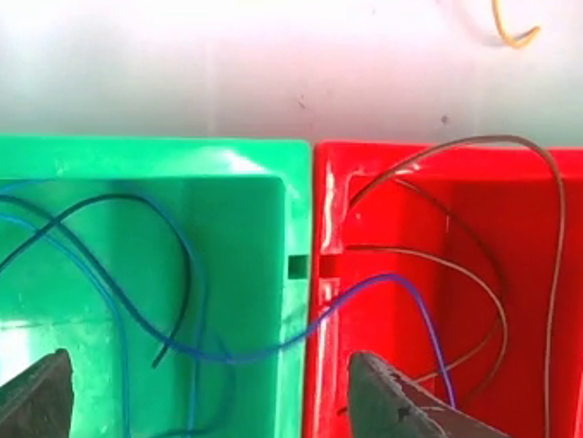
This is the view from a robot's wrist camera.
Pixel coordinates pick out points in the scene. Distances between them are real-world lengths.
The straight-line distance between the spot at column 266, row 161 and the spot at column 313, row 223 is 23mm.
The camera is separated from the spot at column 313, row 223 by 191mm.
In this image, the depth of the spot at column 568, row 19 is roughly 330mm.
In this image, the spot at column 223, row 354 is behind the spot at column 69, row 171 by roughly 64mm.
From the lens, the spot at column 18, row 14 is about 222mm away.
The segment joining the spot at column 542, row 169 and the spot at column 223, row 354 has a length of 118mm.
